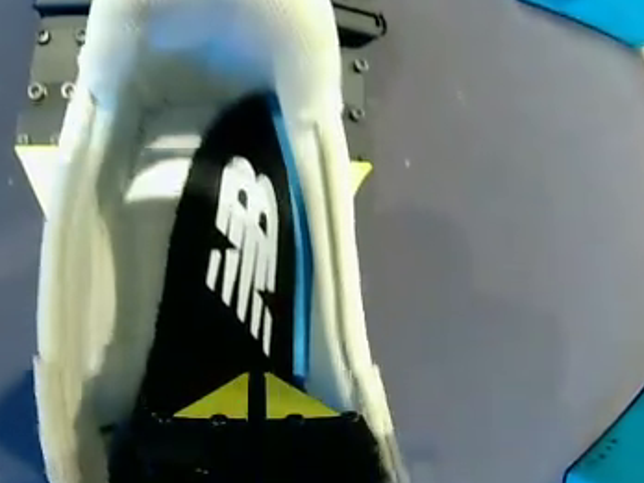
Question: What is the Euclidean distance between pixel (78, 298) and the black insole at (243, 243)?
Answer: 5.7 centimeters.

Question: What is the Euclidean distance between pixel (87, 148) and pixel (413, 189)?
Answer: 15.9 centimeters.

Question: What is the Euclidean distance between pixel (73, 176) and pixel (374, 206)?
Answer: 14.3 centimeters.

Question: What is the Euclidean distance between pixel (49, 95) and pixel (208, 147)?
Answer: 5.6 centimeters.

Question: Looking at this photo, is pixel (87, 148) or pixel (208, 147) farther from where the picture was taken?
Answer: Pixel (208, 147).

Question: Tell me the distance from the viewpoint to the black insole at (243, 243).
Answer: 12.2 centimeters.

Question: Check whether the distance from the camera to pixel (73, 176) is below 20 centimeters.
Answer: Yes.

